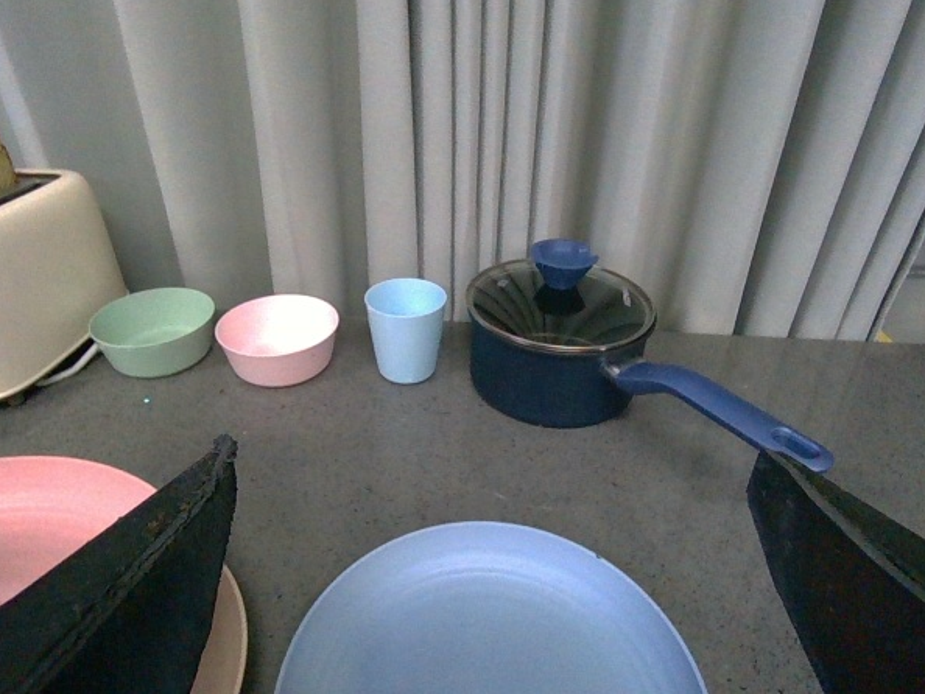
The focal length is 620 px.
The pink plate at pixel (16, 539) is the target. How far do I shift sideways and vertically to align (mm)? Positive means right and up. -285, -253
Operator check: the long handle left or right of TCP? right
Find the distance between the pink plate at pixel (16, 539) and the camera. [mm] 404
How deep is the blue plate at pixel (483, 618) relative to the fingertips, in the gripper's pointing direction (mm)? 160
Estimate how much forward motion is left before the fingertips draw even with the long handle. [mm] 255
To get the blue plate at pixel (483, 618) straight ahead of the gripper, up or down in its camera view? down
